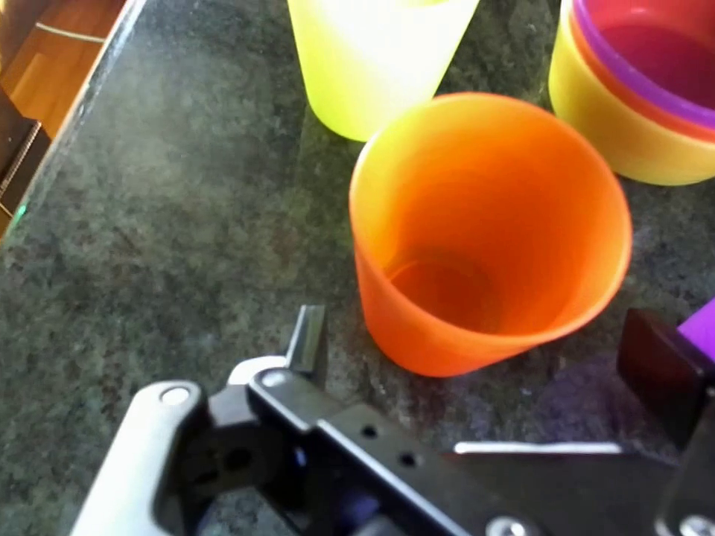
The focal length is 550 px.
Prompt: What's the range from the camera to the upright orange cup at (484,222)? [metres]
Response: Approximately 0.200 m.

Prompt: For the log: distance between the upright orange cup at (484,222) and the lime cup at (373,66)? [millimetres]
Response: Close to 70 mm.

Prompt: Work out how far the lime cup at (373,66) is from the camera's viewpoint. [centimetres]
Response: 19.8 cm from the camera.

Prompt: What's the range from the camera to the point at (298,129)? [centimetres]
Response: I'd estimate 25.4 cm.

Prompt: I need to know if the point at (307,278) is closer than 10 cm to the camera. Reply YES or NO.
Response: NO

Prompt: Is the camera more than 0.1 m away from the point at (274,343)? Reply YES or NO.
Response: YES

